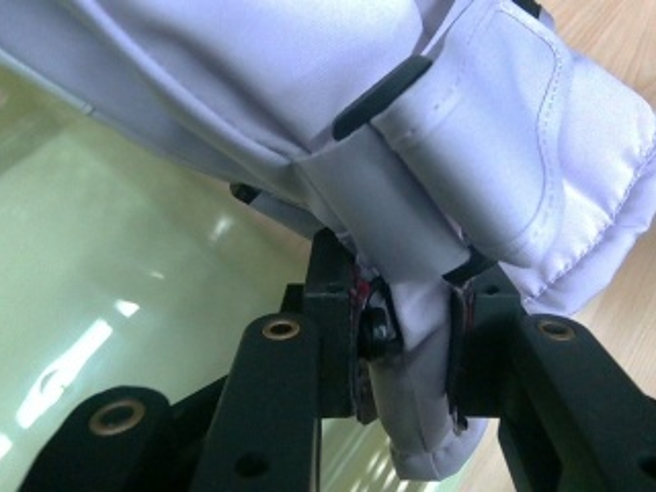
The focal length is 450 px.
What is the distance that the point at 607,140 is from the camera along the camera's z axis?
0.097 m

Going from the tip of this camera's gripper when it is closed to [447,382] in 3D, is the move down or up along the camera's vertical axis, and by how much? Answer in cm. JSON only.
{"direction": "down", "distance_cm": 1.9}

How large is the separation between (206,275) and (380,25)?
0.196 metres

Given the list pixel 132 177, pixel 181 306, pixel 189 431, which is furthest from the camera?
pixel 132 177

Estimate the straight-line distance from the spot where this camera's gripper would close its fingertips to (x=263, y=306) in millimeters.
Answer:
140

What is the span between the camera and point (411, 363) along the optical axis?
0.280 feet

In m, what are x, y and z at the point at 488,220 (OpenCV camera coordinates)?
(0.026, -0.004, 0.071)

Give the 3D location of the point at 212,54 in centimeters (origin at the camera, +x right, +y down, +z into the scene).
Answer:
(-1.8, -3.0, 7.0)

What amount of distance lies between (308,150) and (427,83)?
0.075 feet

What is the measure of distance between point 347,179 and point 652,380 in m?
0.261

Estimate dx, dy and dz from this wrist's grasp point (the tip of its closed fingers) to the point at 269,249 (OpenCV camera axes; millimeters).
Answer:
(-48, -6, 140)

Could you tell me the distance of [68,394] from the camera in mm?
219

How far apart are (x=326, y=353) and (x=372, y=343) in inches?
0.43

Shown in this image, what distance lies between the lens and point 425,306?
84mm

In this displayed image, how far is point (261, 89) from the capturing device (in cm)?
7.2

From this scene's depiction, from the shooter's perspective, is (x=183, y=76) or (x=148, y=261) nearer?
(x=183, y=76)

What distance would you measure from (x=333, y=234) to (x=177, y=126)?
0.038 meters

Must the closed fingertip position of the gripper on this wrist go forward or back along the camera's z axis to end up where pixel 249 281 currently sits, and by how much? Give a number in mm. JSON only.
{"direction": "forward", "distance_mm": 132}

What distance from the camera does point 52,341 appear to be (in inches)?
8.89

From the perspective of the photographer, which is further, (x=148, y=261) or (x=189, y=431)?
(x=148, y=261)

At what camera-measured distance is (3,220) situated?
24.4 centimetres

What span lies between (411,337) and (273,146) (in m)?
0.043

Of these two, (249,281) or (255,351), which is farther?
(249,281)

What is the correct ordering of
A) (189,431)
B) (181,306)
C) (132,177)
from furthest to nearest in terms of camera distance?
(132,177)
(181,306)
(189,431)

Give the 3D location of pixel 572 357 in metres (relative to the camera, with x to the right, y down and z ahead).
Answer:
(0.037, 0.017, 0.064)

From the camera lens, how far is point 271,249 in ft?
0.830

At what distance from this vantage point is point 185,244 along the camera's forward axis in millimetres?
249
